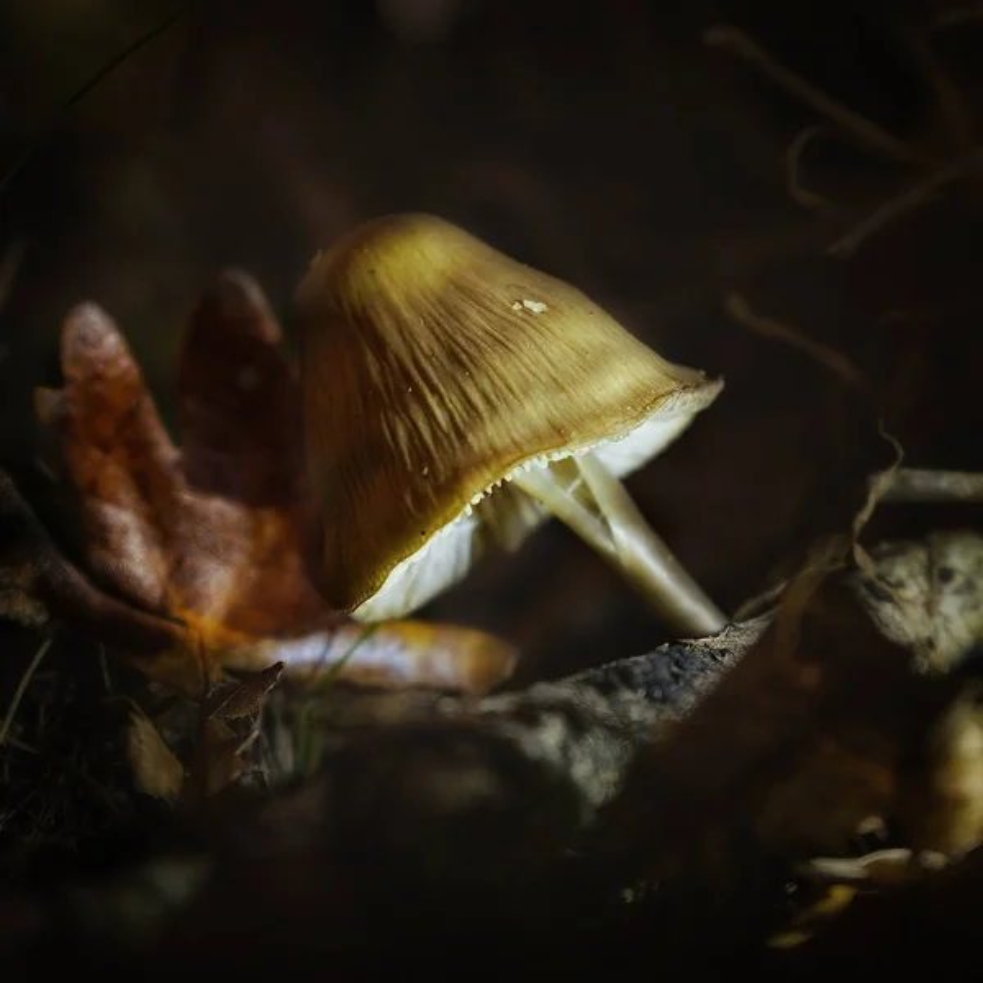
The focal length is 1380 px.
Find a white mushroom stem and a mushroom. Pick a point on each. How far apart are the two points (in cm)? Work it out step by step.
White mushroom stem: pixel (626, 544), depth ~ 13.1 cm
Mushroom: pixel (474, 418), depth ~ 11.3 cm
Offset in the image plane ~ 1.8 cm
Depth offset = 13.1 - 11.3 = 1.8 cm
Straight-line distance = sqrt(offset in the image plane**2 + depth offset**2) = sqrt(1.8**2 + 1.8**2) = 2.5 cm
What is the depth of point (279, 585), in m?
0.133
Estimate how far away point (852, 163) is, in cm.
14.4
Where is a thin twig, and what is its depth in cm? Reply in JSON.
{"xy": [811, 94], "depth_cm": 14.3}
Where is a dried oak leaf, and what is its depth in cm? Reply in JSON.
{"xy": [212, 513], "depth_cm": 13.3}
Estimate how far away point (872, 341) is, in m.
0.143
